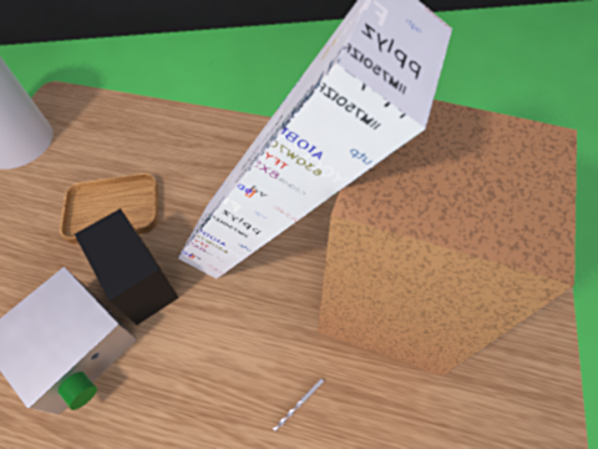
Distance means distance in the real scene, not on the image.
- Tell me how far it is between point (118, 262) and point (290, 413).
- Around 16.7 cm.
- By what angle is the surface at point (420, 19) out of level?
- Around 29°.
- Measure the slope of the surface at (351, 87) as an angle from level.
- Around 90°.
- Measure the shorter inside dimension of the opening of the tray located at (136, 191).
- Around 6.1 cm.
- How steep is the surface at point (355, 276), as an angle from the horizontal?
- Around 90°.
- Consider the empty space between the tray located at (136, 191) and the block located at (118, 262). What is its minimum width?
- Around 0.9 cm.
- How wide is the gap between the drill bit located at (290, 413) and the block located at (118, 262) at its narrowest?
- Around 12.8 cm.
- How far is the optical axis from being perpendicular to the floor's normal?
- Around 59°.
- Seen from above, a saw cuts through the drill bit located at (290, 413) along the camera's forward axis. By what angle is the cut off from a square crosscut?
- Around 45°.
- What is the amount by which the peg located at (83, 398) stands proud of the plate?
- Around 1.5 cm.
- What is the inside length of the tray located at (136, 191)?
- Around 8.4 cm.
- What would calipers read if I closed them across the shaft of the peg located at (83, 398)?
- Around 2.0 cm.
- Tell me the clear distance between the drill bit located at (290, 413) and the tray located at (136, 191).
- Around 20.1 cm.
